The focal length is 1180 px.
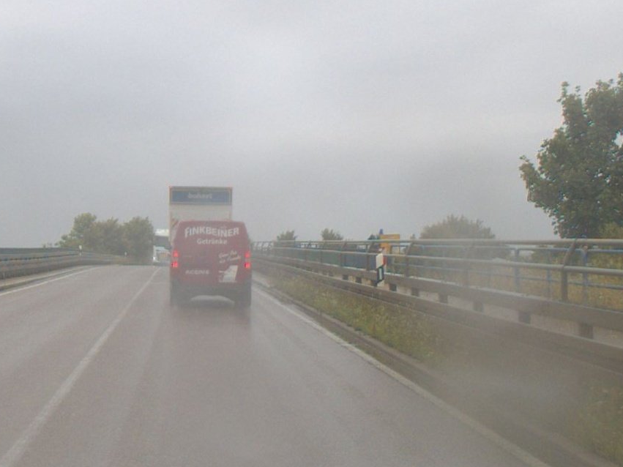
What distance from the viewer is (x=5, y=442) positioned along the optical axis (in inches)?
337

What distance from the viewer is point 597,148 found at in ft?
115

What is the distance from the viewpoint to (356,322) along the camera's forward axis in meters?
19.8

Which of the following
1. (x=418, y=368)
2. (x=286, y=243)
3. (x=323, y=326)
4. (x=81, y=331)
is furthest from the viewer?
(x=286, y=243)

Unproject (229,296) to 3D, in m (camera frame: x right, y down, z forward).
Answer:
(-1.83, 1.32, 26.29)

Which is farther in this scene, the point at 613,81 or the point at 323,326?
the point at 613,81

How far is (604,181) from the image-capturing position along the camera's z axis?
35471mm

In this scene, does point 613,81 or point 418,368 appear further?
point 613,81

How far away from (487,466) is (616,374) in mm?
2112

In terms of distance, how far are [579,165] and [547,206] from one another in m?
1.48

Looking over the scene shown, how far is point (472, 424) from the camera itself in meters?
9.98

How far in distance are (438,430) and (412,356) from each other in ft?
17.7

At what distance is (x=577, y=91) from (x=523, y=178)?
2931 mm

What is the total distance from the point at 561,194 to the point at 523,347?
25293mm

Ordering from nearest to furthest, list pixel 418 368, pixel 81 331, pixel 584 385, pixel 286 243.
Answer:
pixel 584 385 → pixel 418 368 → pixel 81 331 → pixel 286 243

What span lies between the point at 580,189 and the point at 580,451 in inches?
1070

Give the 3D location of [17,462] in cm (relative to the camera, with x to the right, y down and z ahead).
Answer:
(-200, 149, 793)

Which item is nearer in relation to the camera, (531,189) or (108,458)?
(108,458)

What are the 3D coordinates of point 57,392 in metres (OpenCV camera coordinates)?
(-2.49, 1.49, 11.42)

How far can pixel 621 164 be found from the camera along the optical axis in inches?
1366

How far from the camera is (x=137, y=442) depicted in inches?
343

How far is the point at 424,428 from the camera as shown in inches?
382

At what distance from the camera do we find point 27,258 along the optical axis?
46.6 m
